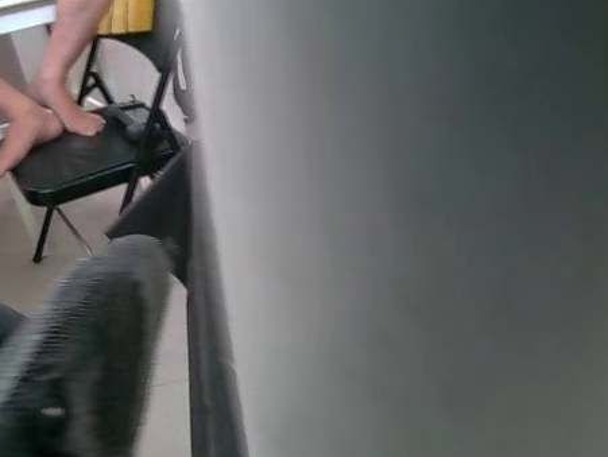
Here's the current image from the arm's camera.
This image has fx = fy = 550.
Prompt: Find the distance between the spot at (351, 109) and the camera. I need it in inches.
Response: 1.9 inches

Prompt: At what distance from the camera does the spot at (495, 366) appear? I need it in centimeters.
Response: 6.5 centimeters

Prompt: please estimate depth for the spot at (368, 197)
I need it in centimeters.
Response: 5.4 centimeters

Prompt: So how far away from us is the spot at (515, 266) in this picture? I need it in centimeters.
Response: 5.8 centimeters

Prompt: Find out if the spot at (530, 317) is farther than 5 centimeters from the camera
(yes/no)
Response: yes

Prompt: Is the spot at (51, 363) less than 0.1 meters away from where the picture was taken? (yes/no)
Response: yes

